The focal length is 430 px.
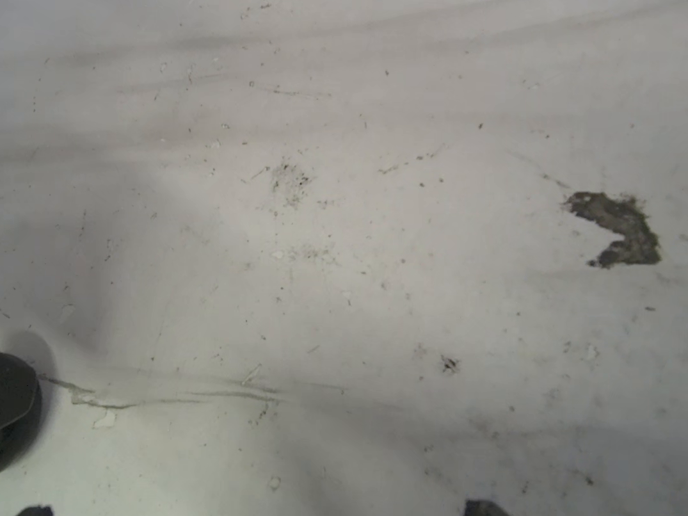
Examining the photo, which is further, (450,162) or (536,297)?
(450,162)

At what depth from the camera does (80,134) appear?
0.229 meters

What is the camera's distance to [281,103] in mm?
218

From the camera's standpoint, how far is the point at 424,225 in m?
0.183

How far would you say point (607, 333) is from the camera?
0.161 meters

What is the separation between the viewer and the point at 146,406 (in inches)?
6.42

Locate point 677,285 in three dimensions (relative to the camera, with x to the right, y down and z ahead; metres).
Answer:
(0.104, 0.009, 0.165)

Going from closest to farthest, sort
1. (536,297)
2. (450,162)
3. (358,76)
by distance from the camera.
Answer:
(536,297)
(450,162)
(358,76)

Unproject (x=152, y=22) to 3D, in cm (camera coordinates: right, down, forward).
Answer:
(-12.1, -13.8, 25.8)

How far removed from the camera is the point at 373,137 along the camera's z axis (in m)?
0.203

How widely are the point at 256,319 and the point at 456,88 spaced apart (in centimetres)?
12.9

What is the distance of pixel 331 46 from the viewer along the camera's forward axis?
0.228 m

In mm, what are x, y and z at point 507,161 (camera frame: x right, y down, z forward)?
(62, -35, 191)

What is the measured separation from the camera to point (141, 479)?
0.152m

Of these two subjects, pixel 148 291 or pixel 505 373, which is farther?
pixel 148 291

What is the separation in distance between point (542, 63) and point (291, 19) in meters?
0.123

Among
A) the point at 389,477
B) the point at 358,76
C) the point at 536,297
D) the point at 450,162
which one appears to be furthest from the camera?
the point at 358,76

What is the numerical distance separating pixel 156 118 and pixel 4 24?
0.186 meters

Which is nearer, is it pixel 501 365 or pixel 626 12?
pixel 501 365

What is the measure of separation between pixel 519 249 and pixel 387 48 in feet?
0.368

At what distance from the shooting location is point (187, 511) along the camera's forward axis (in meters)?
0.146

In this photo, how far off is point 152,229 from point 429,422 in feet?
0.475

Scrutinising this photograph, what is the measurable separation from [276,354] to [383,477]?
0.055 metres
